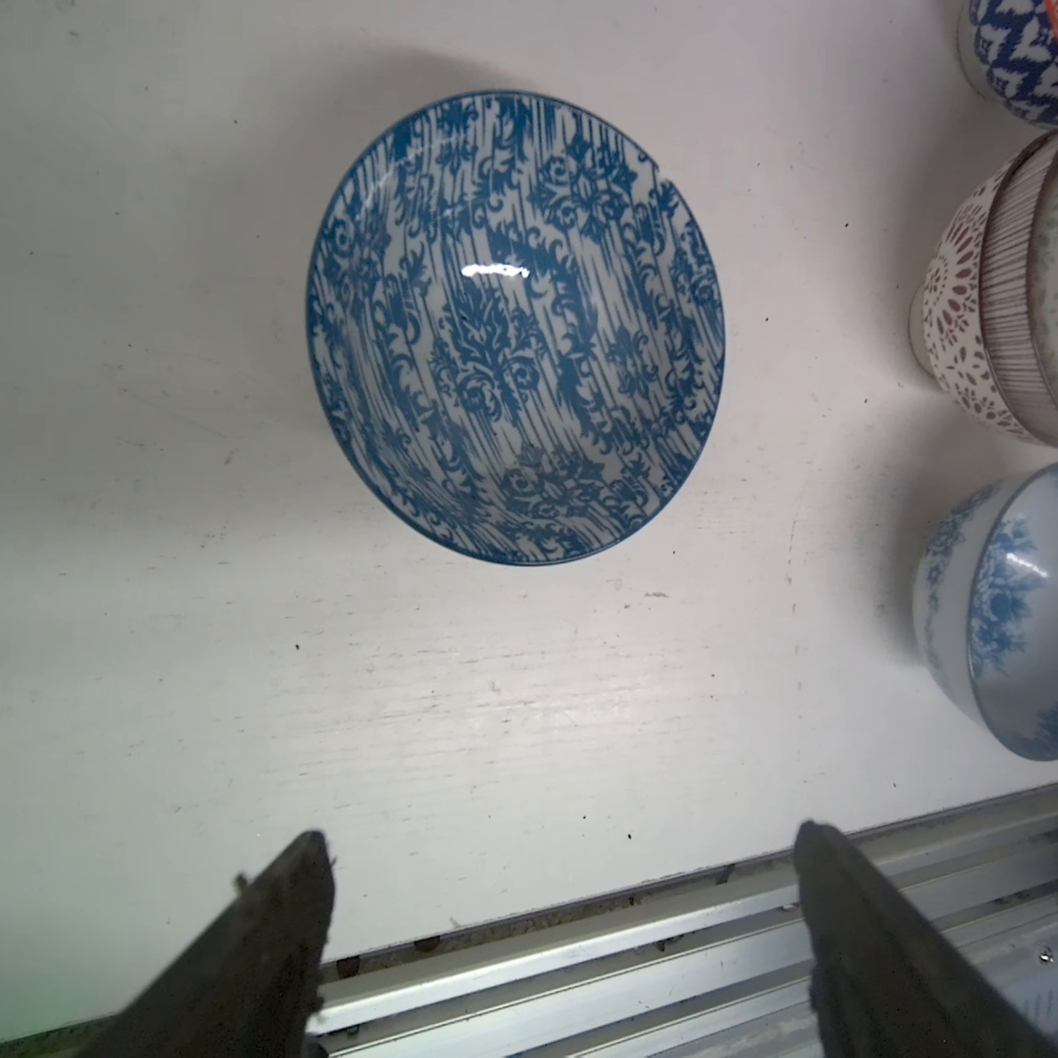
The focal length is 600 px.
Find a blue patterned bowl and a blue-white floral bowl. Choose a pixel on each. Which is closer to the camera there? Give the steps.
Blue patterned bowl: at (515, 315), depth ≈ 20.7 cm
Blue-white floral bowl: at (1037, 563), depth ≈ 29.4 cm
Depths: 20.7 < 29.4
Closer: blue patterned bowl
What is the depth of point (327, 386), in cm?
14.7
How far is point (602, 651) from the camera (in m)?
0.24
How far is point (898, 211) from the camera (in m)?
0.27
